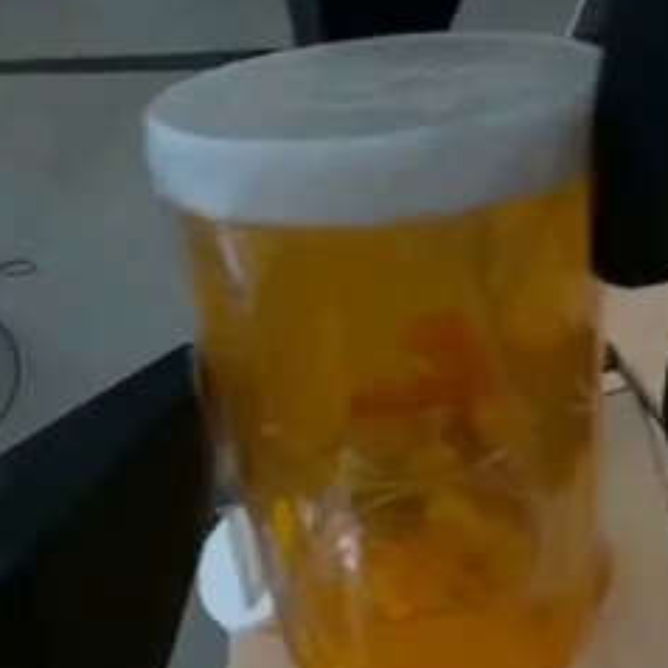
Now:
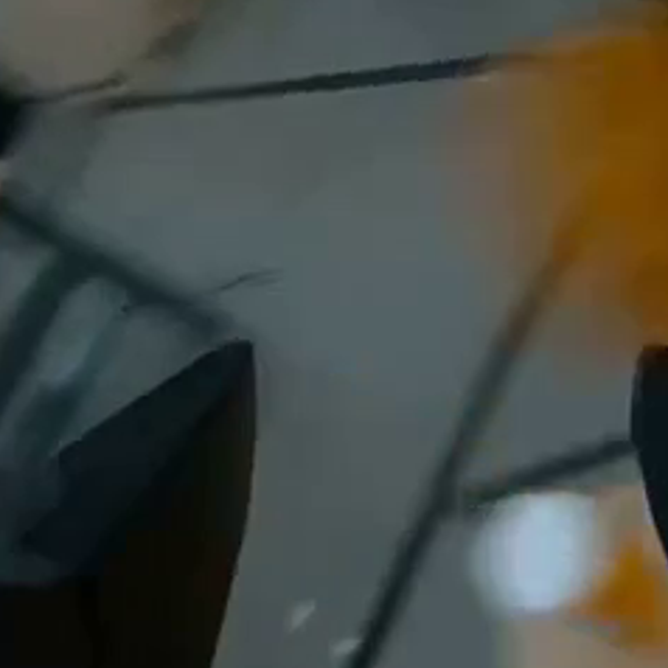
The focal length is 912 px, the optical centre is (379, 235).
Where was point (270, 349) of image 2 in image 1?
[29, 343]
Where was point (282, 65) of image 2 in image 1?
[52, 43]
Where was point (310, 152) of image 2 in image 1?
[78, 137]
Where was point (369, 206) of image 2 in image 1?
[138, 196]
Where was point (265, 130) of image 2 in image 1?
[30, 110]
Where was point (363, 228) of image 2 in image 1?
[131, 219]
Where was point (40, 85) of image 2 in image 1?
out of view
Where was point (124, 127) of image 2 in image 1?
out of view
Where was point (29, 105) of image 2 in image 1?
out of view
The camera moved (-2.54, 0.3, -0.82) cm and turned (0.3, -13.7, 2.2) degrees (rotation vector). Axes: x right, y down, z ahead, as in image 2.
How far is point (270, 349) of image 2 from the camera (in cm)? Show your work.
In image 1: (29, 343)
Lens distortion: small
Corrected for the turn = (29, 343) rotated by (-0.3, 13.7, -2.2) degrees = (266, 350)
Shift in x = 266 - 270 = -4 px, too small to triangulate
Depth by eye: about 259.8 cm
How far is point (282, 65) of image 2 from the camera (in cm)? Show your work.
In image 1: (52, 43)
Lens distortion: small
Corrected for the turn = (52, 43) rotated by (-0.3, 13.7, -2.2) degrees = (276, 66)
Shift in x = 276 - 282 = -6 px, too small to triangulate
Depth by eye: about 361.6 cm
